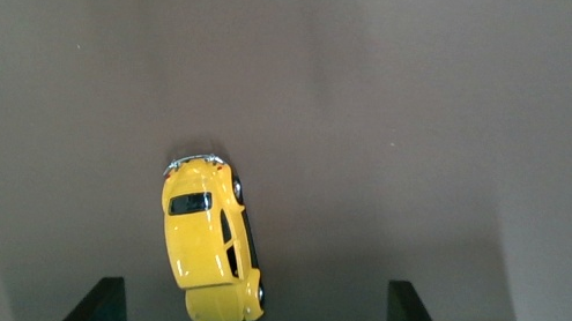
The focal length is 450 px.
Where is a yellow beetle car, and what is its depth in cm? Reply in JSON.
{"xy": [209, 241], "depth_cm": 24.6}
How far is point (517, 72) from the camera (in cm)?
24.8
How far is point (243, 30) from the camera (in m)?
0.264
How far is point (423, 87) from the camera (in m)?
0.256
